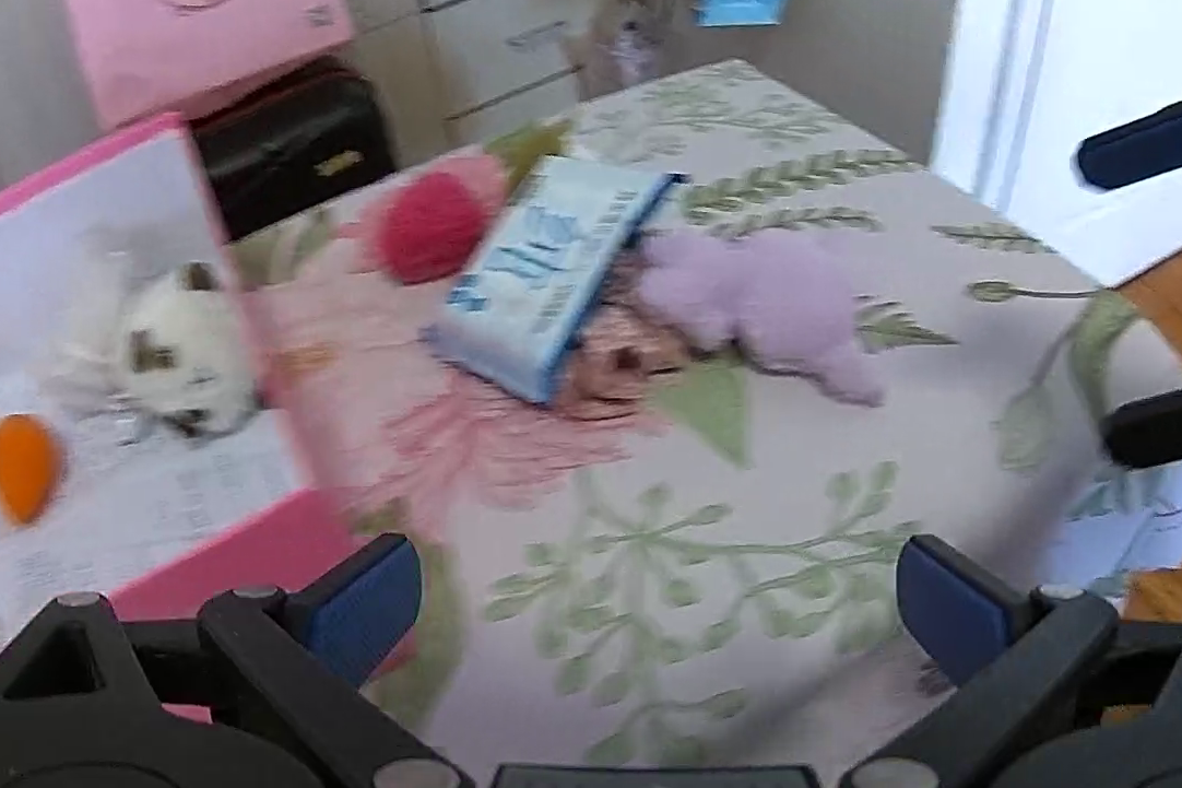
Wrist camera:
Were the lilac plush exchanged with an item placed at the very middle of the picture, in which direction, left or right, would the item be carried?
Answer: Right.
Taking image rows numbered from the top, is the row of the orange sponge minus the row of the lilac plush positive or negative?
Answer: Positive.
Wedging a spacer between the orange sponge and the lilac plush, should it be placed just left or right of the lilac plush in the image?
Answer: Left.
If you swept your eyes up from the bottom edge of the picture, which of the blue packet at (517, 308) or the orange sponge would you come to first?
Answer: The orange sponge.
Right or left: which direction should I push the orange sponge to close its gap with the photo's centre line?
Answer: Right.
